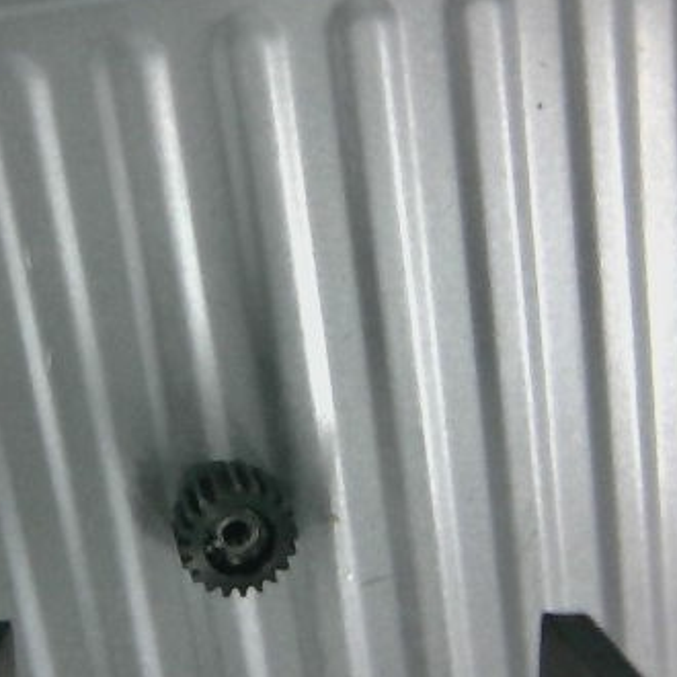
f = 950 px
**What's the bearing gear's width? Roughly is fine.**
roughly 0.02 metres

**Give me the depth of the bearing gear. Roughly is fine.**
roughly 0.17 metres

